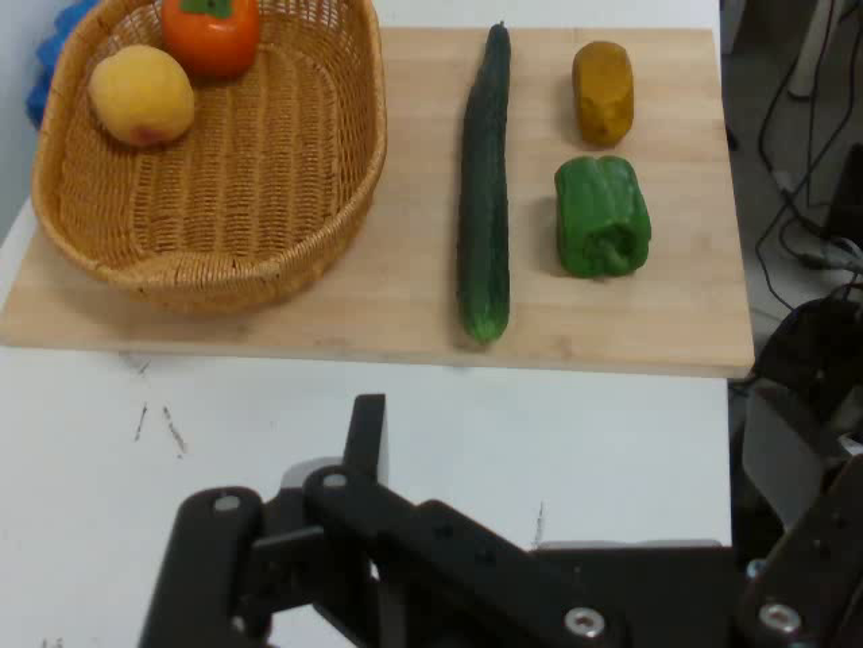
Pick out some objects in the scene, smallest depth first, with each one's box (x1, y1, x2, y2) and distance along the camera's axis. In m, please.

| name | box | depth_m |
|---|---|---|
| green bell pepper | [554, 157, 651, 278] | 0.574 |
| green cucumber | [457, 23, 511, 343] | 0.586 |
| wooden board | [0, 28, 752, 377] | 0.624 |
| yellow potato | [89, 45, 194, 147] | 0.655 |
| yellow potato | [572, 42, 635, 147] | 0.666 |
| wicker basket | [32, 0, 386, 312] | 0.687 |
| orange persimmon | [162, 0, 260, 78] | 0.697 |
| blue plastic object | [26, 0, 98, 128] | 0.805 |

